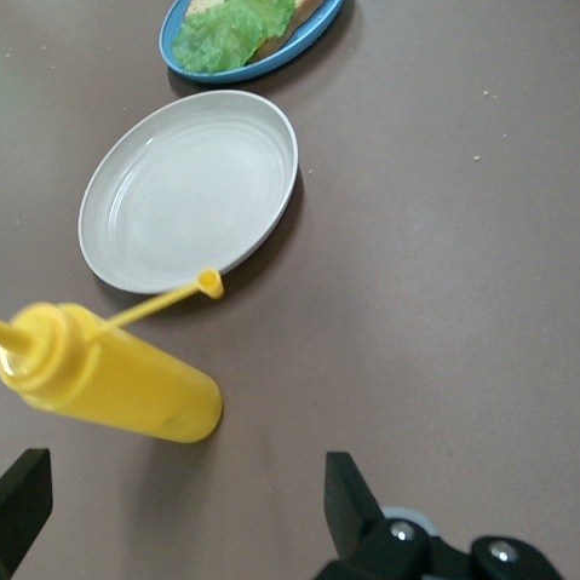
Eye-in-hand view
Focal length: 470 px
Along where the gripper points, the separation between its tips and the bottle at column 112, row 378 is 4.7 centimetres.
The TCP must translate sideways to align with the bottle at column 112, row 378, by 3.8 centimetres left.
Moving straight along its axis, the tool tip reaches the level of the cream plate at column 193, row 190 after 25.3 centimetres.
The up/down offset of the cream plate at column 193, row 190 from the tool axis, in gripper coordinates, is 11.7 centimetres up.
